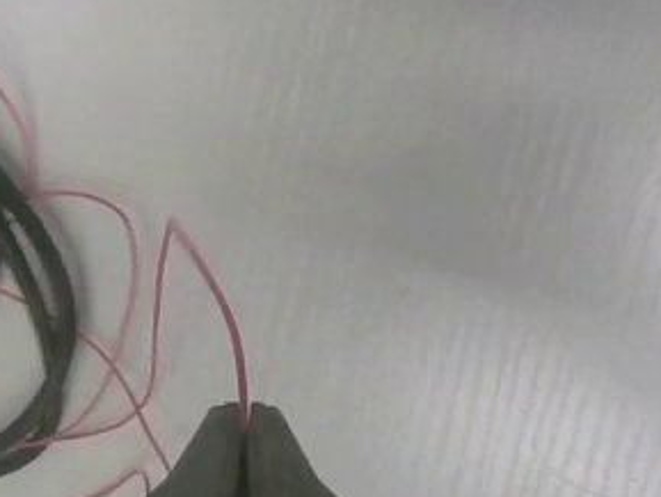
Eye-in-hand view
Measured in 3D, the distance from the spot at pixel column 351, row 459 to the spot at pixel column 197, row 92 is 10.2 centimetres.
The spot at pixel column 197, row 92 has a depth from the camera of 22.8 centimetres.
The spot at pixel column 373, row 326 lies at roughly 22.5 centimetres from the camera.
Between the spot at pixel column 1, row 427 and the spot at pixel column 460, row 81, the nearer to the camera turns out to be the spot at pixel column 460, row 81.
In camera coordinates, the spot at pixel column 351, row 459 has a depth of 23.3 centimetres.
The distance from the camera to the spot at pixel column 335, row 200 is 22.3 centimetres.
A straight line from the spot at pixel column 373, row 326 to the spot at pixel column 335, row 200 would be 3.3 centimetres long.
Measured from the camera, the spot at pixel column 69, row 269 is 24.6 centimetres away.
